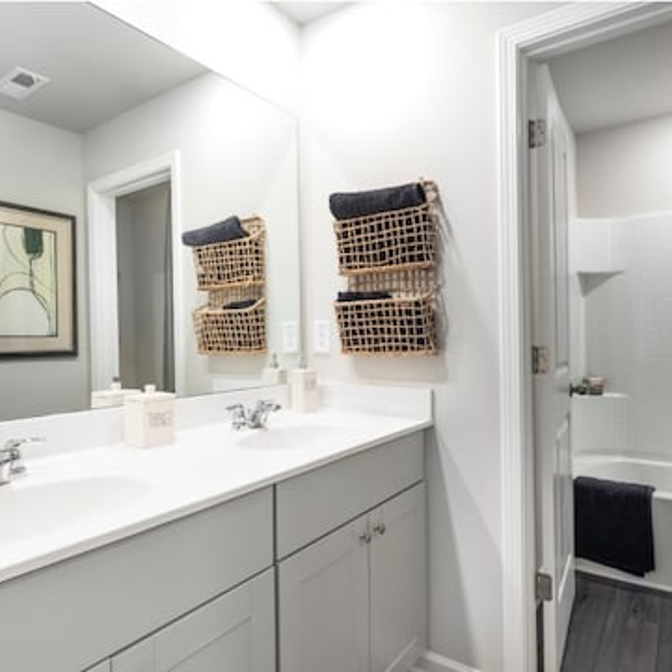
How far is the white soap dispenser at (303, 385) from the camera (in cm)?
189.6
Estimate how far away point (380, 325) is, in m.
1.722
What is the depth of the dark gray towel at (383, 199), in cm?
172.1
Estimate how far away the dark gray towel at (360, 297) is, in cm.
179.8
